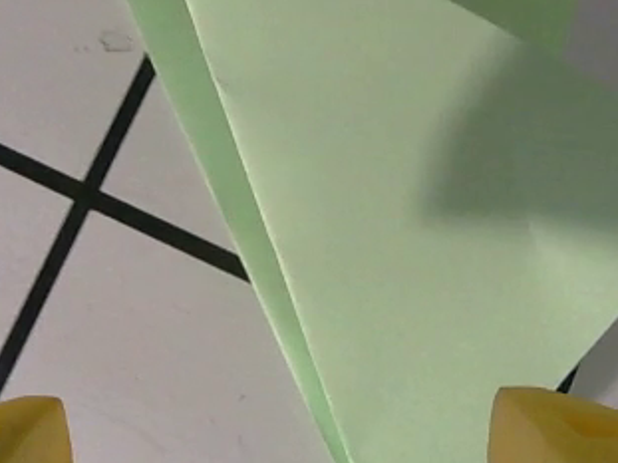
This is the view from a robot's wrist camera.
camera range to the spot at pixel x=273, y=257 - 155 millimeters
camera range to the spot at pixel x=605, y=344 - 161 millimeters
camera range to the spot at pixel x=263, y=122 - 117 millimeters
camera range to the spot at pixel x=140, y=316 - 153 millimeters
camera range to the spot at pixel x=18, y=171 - 151 millimeters
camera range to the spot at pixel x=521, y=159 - 116 millimeters
